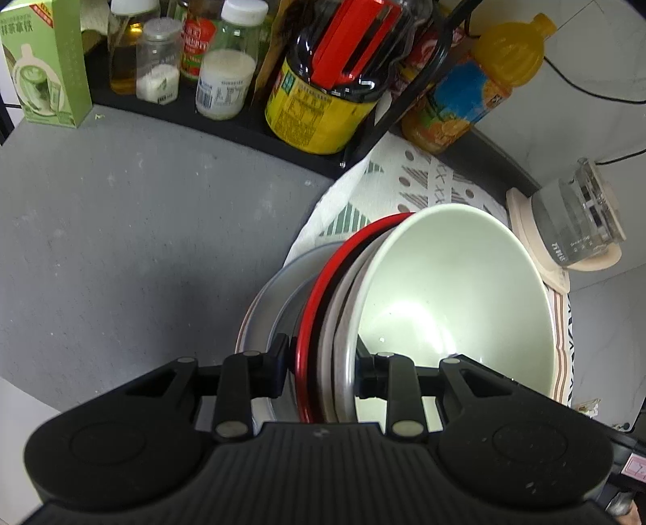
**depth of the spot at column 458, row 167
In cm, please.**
41.6cm

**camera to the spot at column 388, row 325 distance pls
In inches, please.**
7.3in

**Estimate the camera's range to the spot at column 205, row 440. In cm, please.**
5.6cm

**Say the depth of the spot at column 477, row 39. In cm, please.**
24.3cm

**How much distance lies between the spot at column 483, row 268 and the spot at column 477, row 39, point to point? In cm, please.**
29.9cm

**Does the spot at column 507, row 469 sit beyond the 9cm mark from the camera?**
no

